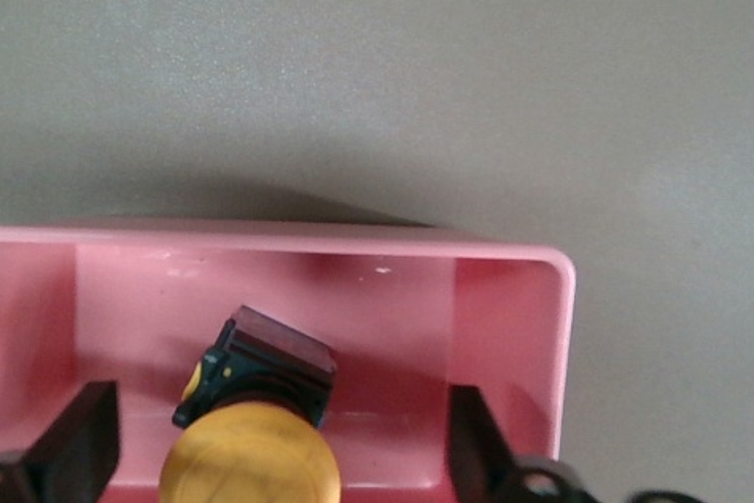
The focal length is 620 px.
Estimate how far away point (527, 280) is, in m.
0.166
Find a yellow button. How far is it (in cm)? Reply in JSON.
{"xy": [250, 479], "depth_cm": 13.0}
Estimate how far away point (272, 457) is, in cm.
13.1
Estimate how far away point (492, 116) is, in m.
0.209
